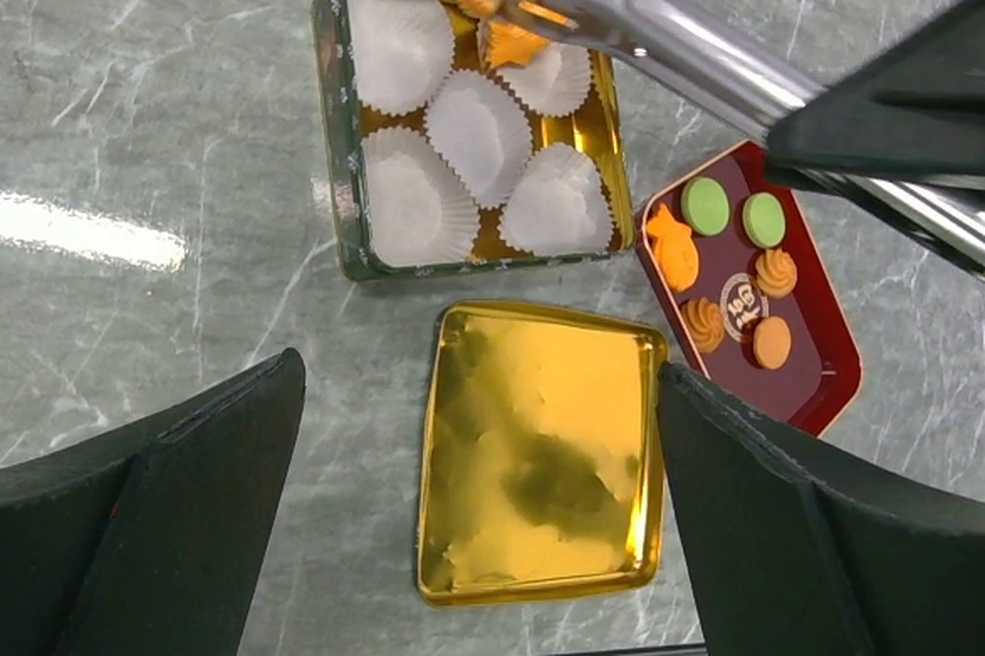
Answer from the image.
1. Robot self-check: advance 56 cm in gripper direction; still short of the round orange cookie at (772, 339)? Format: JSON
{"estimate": false}
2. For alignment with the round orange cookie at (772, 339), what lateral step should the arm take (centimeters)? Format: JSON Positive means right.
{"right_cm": 21.6}
